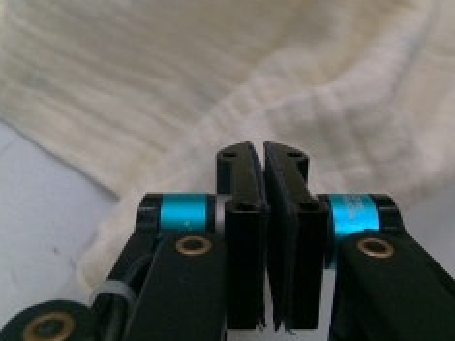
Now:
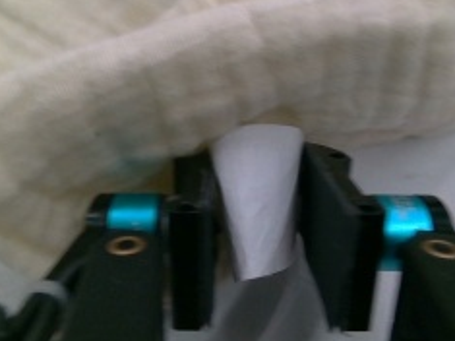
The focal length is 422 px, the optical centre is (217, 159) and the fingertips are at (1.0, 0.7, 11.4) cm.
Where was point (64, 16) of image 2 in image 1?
[121, 108]
